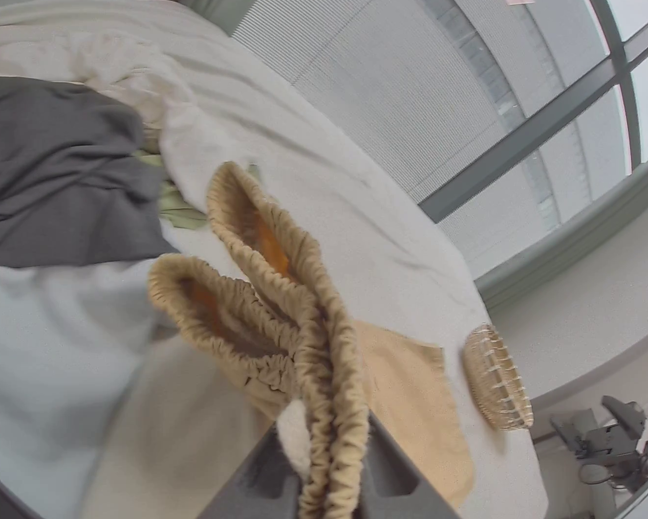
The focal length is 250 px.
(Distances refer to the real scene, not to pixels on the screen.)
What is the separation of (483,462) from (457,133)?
1.363 metres

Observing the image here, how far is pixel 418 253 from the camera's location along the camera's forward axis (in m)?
0.688

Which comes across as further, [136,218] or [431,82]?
[431,82]

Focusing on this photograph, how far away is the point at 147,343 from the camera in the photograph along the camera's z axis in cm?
13.5

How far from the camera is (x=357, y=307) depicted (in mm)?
333

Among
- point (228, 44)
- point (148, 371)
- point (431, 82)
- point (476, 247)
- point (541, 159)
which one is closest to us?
point (148, 371)

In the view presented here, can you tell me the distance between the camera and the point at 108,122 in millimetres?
134

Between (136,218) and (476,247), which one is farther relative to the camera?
(476,247)

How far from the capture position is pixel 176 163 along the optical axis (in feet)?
0.649

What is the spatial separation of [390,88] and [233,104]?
2.986 feet

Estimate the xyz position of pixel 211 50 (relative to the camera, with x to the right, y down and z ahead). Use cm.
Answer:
(-28.5, -53.9, 50.4)

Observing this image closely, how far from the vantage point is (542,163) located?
1.125m

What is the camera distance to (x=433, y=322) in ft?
1.638

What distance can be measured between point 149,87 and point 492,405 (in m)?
0.696

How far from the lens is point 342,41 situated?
0.866m

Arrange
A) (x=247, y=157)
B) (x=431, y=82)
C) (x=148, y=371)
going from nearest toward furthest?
1. (x=148, y=371)
2. (x=247, y=157)
3. (x=431, y=82)

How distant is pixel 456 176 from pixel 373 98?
0.654 m

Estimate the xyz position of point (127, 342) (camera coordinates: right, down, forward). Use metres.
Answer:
(-0.120, 0.050, 0.125)

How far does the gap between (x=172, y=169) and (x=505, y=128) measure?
1566 millimetres

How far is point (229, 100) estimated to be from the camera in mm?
402

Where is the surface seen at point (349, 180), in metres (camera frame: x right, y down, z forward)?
(0.059, -0.186, 0.585)

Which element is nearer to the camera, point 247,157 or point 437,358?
point 247,157

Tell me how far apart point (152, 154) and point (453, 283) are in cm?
90.7
